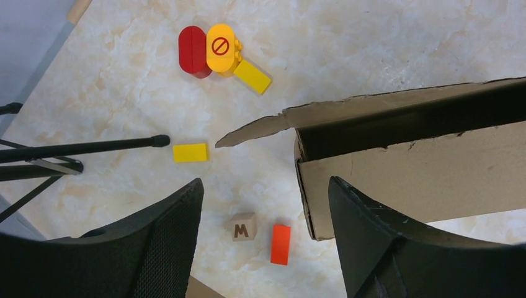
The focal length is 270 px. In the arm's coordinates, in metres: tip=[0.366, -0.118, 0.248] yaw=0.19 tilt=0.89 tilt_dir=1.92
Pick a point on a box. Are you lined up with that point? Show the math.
Box: pixel (424, 146)
Going straight down, the gripper lands at: (297, 163)
Error right in the image ≈ 0.097 m
Error up in the image ≈ 0.022 m
Image right, in the arm's axes = (cos(yaw), sin(yaw)) = (cos(0.19), sin(0.19)) = (0.982, 0.189)
Image up, in the arm's axes = (-sin(yaw), cos(yaw)) = (-0.189, 0.982)
Move = error right * image right + error up * image up = 0.097 * (0.982, 0.189) + 0.022 * (-0.189, 0.982) = (0.091, 0.040) m
Goal = tip + move = (0.366, -0.118) + (0.091, 0.040) = (0.457, -0.078) m
Length of the move = sqrt(0.091^2 + 0.040^2) = 0.099 m
Lined up (within 0.02 m)? 0.099 >= 0.02, so no
